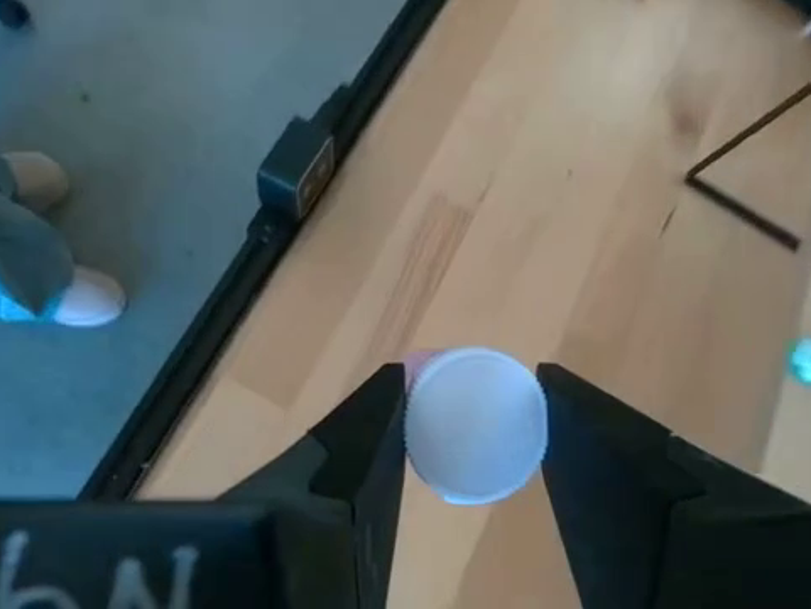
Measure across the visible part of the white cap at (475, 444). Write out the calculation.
Actual span ≈ 2.6 cm
Endpoints: (475, 347), (475, 503)
Span in the image = 503 - 347 = 156 px
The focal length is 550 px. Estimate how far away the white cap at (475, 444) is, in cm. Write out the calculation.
Distance from the camera = focal length × actual span / span in the image = 550 × 2.6 / 156 = 9.2 cm
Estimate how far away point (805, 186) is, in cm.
46.6
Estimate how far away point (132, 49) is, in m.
1.23
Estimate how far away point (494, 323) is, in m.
0.37
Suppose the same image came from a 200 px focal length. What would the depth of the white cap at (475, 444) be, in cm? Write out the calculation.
Distance from the camera = focal length × actual span / span in the image = 200 × 2.6 / 156 = 3.3 cm
